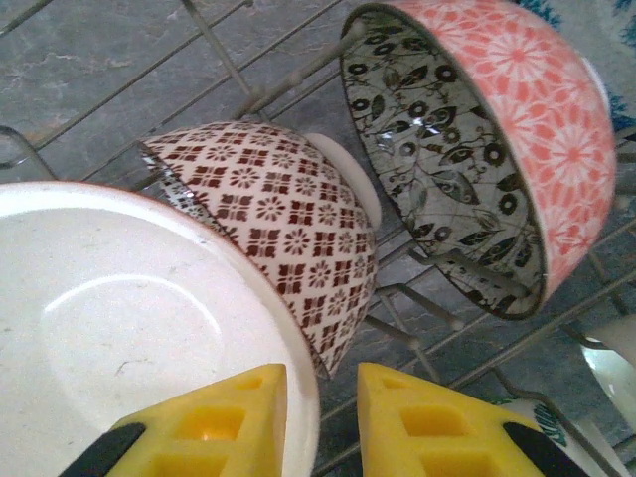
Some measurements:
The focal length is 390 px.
To aim the arm at the pink bowl at (504,96), jog it 4 centimetres to the right and 6 centimetres up.
Looking down the gripper's axis, the fingertips are behind the pink bowl at (504,96) by 2 centimetres.
